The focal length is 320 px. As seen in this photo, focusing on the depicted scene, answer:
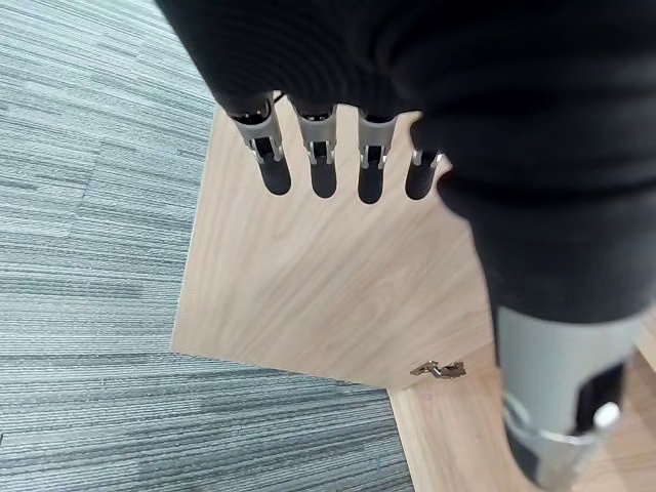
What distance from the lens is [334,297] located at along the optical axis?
36.7 cm

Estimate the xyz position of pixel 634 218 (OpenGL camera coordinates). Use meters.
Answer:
(0.044, 0.007, -0.047)

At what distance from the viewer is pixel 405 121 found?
22.0cm

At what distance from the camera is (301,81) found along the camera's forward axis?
0.234 ft

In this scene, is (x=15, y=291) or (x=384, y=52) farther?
(x=15, y=291)

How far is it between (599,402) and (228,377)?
0.53 m

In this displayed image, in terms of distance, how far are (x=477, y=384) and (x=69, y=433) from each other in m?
0.69

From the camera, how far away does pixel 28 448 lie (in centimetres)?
37.2

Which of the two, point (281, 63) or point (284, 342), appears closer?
point (281, 63)

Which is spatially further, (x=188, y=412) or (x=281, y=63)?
(x=188, y=412)

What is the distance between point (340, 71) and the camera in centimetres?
6.7

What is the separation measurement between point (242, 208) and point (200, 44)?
0.21 metres

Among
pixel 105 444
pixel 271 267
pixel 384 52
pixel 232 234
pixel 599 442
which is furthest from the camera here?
pixel 105 444

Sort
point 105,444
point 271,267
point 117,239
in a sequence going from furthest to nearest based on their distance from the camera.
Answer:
point 117,239, point 105,444, point 271,267

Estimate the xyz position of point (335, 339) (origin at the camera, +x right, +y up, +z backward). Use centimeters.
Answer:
(0.1, -10.4, -44.2)

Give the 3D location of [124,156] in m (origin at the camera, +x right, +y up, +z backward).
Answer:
(-0.452, 0.233, -0.691)

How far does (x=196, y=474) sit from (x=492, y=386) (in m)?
0.58

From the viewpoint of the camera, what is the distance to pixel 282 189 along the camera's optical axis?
0.16 m

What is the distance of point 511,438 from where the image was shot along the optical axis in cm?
8.3

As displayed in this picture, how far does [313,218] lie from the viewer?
281 mm

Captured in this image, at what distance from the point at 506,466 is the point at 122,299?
730 mm

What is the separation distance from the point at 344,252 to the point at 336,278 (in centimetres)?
4.0

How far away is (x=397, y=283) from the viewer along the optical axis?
348 mm
